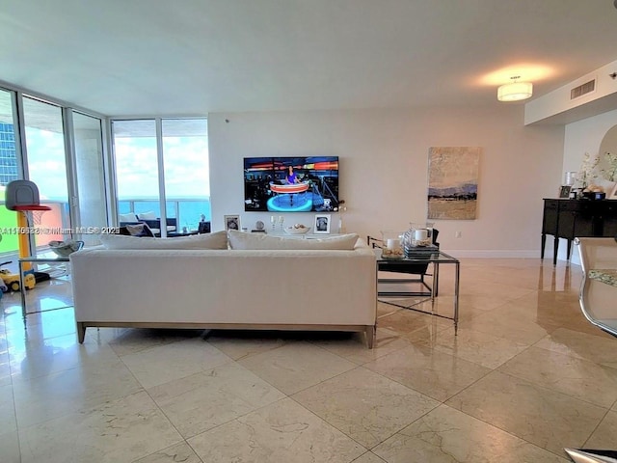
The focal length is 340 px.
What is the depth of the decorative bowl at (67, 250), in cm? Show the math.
Opposite edges: (48, 245), (83, 244)
Actual span ≈ 35.7 cm
Span in the image = √((83 − 48)² + (245 − 244)²) = 35 px
Distance from the camera = focal length × actual span ÷ span in the image = 340 × 35.7 ÷ 35 = 346.8 cm
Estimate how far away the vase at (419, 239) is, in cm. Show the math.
Opposite edges: (403, 246), (437, 246)
Actual span ≈ 32.0 cm
Span in the image = 437 − 403 = 34 px
Distance from the camera = focal length × actual span ÷ span in the image = 340 × 32.0 ÷ 34 = 320.0 cm
